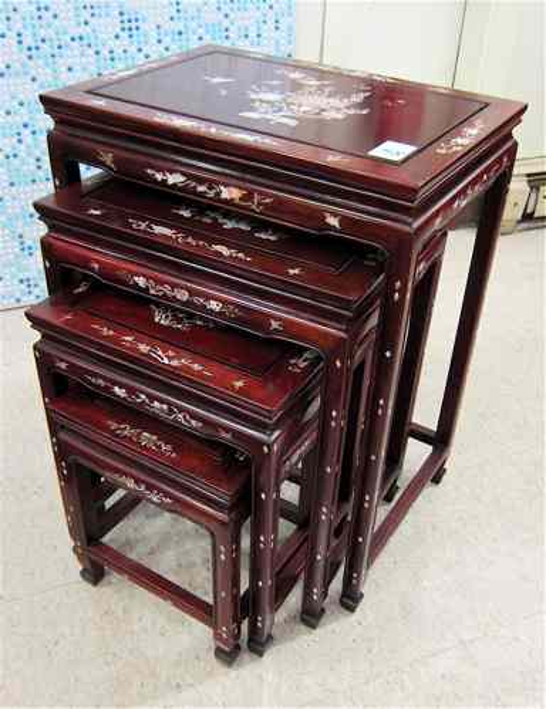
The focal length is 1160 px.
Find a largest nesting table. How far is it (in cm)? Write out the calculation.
Position in the image: (319, 191)
Opposite edges: (208, 50), (451, 442)
Apparent size = √((451 − 208)² + (442 − 50)²) = 461 px
Real size ≈ 57.0 cm
Depth = focal length × real size / apparent size = 1160 × 57.0 / 461 = 143.4 cm
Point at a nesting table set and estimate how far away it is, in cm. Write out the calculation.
Position in the image: (253, 311)
Opposite edges: (219, 657), (300, 64)
Apparent size = √((300 − 219)² + (657 − 64)²) = 599 px
Real size ≈ 74.4 cm
Depth = focal length × real size / apparent size = 1160 × 74.4 / 599 = 144.1 cm
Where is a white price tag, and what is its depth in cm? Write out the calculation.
Position in the image: (393, 151)
Opposite edges: (368, 152), (415, 149)
Apparent size = √((415 − 368)² + (152 − 149)²) = 47 px
Real size ≈ 5.5 cm
Depth = focal length × real size / apparent size = 1160 × 5.5 / 47 = 135.7 cm
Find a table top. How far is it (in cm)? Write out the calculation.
Position in the image: (297, 114)
Opposite edges: (41, 97), (511, 127)
Apparent size = √((511 − 41)² + (127 − 97)²) = 471 px
Real size ≈ 59.6 cm
Depth = focal length × real size / apparent size = 1160 × 59.6 / 471 = 146.8 cm
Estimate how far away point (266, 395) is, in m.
1.351
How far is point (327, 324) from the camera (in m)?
1.324
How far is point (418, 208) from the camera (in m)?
1.285
